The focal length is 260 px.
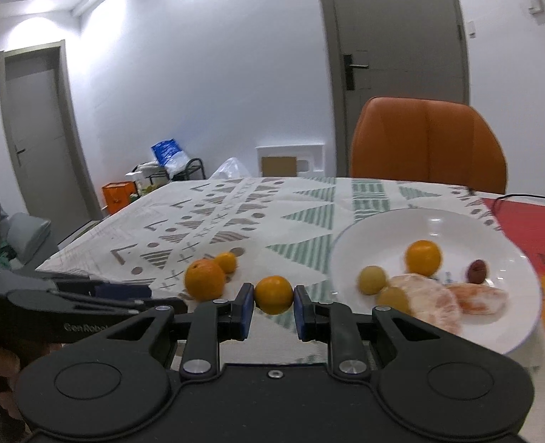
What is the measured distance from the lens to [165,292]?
26.7 centimetres

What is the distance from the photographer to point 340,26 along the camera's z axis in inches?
48.92

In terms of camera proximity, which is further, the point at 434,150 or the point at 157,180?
the point at 157,180

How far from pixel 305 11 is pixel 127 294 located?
1.754 meters

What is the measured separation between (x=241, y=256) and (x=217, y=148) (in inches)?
68.10

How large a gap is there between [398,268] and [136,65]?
2.388 metres

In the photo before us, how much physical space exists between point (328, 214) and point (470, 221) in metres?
0.195

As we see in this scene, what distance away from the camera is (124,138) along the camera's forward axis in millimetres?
2117

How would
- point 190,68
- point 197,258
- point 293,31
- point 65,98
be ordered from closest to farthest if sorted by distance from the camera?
1. point 197,258
2. point 293,31
3. point 190,68
4. point 65,98

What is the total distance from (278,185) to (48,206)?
2.610 meters

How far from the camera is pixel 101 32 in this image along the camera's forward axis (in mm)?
1640

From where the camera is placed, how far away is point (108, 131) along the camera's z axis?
2137mm

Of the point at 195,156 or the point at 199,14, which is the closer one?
the point at 199,14

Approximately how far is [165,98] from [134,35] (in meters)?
0.717

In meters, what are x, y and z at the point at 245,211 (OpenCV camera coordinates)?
(-0.042, -0.016, 0.413)

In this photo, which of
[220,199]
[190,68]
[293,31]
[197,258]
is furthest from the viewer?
[190,68]

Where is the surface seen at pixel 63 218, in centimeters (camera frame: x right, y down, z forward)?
(-214.2, -4.0, 209.2)

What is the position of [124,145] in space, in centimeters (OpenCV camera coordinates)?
(-139.5, -72.0, 214.9)

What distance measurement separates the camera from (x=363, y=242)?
260 millimetres

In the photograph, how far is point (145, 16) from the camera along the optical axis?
4.907 ft

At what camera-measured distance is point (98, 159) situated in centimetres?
233.0

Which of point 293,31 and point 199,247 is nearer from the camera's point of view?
point 199,247

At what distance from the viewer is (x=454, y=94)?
1196 mm
